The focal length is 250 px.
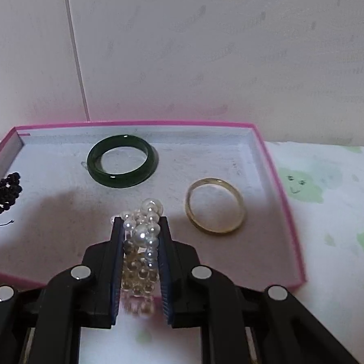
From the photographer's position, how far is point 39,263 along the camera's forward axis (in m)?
0.174

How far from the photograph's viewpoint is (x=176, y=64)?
0.786 feet

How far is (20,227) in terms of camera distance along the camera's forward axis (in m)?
0.196

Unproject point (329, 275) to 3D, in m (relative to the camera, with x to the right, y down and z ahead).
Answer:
(0.134, 0.083, 0.183)

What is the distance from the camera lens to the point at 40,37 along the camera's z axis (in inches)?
7.90

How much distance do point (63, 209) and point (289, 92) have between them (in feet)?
0.914

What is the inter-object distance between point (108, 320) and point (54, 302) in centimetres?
1.7

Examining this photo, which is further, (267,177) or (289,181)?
(289,181)

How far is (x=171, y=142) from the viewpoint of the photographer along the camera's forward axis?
0.932 ft

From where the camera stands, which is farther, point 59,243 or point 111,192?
point 111,192

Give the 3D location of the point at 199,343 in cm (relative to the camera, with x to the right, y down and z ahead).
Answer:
(1.7, 11.2, 14.7)

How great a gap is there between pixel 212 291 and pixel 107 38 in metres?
0.241

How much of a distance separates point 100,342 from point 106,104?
9.57 inches

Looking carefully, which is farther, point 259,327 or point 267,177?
point 267,177

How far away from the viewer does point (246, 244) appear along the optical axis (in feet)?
0.670

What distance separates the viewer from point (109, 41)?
217mm

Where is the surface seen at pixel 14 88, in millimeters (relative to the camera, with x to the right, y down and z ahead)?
(-200, -114, 238)

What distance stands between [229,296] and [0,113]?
0.341 metres

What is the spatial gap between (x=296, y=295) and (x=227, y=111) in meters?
0.209

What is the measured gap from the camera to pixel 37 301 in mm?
64

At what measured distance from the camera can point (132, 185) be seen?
241 mm
